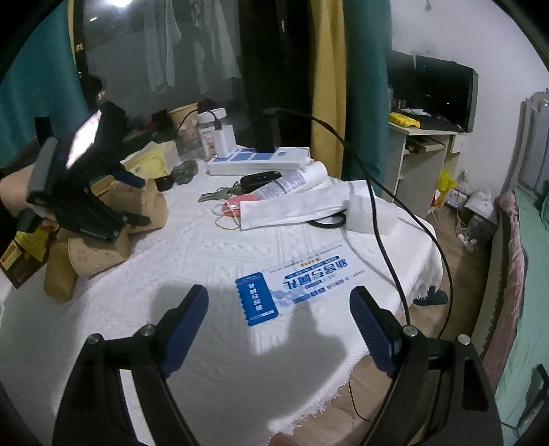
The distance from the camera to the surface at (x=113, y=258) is 21.5 centimetres.
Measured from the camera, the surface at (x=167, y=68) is 62.7 centimetres away.
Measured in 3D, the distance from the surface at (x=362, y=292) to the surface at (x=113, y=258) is 28.6 centimetres.
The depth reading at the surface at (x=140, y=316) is 17.6 centimetres.
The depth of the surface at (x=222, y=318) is 17.3 centimetres.
